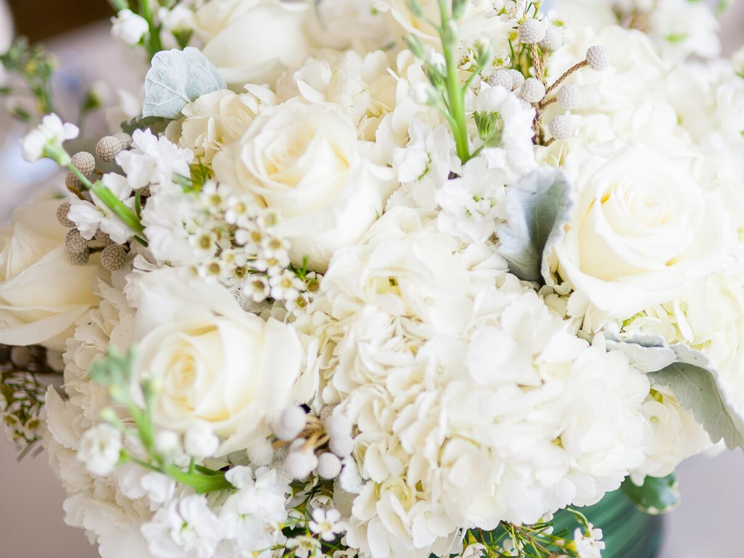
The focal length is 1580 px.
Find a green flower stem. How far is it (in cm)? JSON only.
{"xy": [452, 73], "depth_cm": 57.4}
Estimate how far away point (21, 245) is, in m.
0.652
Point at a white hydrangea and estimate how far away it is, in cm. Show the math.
Pixel: (462, 393)
Opposite edges: (347, 253), (555, 508)
Size in the image = sqrt((555 - 347)^2 + (508 - 253)^2) = 329 px
Actual size ≈ 12.2 cm
Depth = focal length * actual size / size in the image = 1580 * 12.2 / 329 = 58.6 cm
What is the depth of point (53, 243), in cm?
66.0
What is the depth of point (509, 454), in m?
0.571
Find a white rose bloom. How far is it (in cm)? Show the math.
Pixel: (640, 229)
Opposite edges: (574, 287), (698, 176)
Size in the image = sqrt((698 - 574)^2 + (287 - 176)^2) = 166 px
Actual size ≈ 6.3 cm
Depth = focal length * actual size / size in the image = 1580 * 6.3 / 166 = 60.0 cm
